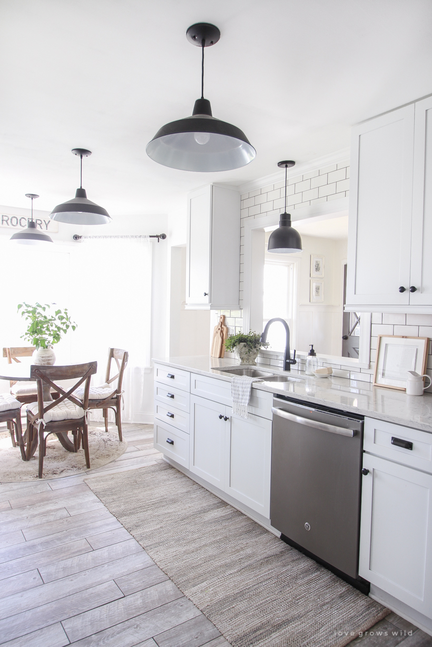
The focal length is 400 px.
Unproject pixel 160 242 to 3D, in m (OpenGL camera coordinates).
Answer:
(-0.71, 1.05, -5.17)

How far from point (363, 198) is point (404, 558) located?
1.88m

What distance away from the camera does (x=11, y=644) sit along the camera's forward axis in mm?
1657

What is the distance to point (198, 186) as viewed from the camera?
153 inches

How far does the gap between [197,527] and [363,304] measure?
175 cm

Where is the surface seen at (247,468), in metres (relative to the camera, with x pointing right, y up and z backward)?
(0.21, -0.95, -2.64)

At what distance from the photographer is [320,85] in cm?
208

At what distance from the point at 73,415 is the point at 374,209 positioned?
284 centimetres

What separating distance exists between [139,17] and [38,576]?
8.77 ft

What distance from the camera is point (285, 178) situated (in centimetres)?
325

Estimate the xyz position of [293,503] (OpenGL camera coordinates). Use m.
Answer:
(0.44, -1.02, -2.28)

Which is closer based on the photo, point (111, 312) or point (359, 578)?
point (359, 578)

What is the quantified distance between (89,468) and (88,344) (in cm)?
201

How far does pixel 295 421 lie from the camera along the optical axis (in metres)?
2.23

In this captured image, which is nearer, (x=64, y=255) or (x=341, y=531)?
(x=341, y=531)

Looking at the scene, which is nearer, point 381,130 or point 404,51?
point 404,51

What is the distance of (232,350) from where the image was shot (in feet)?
11.1

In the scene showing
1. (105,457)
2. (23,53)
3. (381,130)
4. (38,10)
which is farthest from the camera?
(105,457)

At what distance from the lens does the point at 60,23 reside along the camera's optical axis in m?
1.66

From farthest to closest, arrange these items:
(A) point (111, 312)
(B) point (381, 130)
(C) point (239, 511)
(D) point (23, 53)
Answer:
(A) point (111, 312) > (C) point (239, 511) > (B) point (381, 130) > (D) point (23, 53)

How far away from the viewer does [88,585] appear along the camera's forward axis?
2.02 meters

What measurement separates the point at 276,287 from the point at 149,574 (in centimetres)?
466

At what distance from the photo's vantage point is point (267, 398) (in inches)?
97.5
